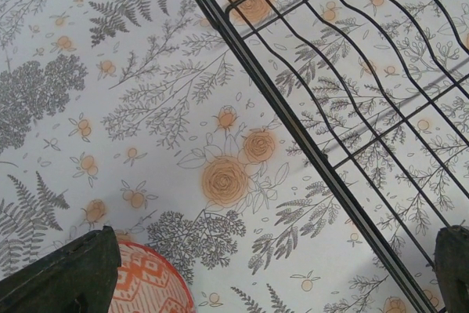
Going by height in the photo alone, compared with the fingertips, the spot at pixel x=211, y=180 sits higher.
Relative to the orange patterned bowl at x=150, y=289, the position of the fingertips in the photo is higher.
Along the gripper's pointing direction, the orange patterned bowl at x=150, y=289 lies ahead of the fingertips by 4.3 inches.
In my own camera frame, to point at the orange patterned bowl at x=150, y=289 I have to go down.
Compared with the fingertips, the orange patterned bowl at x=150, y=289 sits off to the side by 3.7 inches to the left.
